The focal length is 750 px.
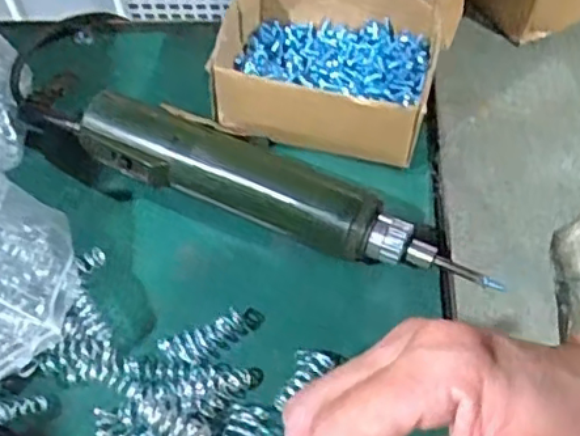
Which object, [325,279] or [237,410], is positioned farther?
[325,279]

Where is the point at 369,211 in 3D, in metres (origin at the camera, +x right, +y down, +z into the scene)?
(0.044, -0.003, 0.409)

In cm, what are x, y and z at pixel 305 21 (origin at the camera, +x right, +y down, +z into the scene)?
(1.1, -13.2, 51.2)

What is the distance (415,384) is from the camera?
22.1 centimetres

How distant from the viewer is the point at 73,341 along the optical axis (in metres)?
0.403

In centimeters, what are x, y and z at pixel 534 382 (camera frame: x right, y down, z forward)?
(7.6, 5.1, 22.6)

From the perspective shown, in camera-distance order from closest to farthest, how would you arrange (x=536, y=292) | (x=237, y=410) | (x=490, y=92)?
1. (x=237, y=410)
2. (x=536, y=292)
3. (x=490, y=92)

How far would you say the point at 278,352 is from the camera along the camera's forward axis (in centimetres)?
40.3

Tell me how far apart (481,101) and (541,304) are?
433mm

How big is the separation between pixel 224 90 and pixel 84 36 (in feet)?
0.465

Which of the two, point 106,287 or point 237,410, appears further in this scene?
point 106,287

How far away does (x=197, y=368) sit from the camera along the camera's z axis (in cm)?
39.3

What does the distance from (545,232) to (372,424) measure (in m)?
1.076

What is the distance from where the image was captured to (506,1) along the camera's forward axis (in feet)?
4.519

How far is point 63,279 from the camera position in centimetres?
41.1

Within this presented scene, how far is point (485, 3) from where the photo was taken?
4.602ft

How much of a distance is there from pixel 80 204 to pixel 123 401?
0.128m

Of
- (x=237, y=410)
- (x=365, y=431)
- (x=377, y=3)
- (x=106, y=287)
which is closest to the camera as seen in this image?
(x=365, y=431)

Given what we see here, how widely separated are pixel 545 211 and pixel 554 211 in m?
0.018

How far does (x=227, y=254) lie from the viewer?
441 millimetres

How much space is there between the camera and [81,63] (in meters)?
0.518

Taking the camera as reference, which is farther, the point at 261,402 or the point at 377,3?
the point at 377,3

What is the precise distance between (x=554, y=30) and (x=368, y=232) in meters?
1.139
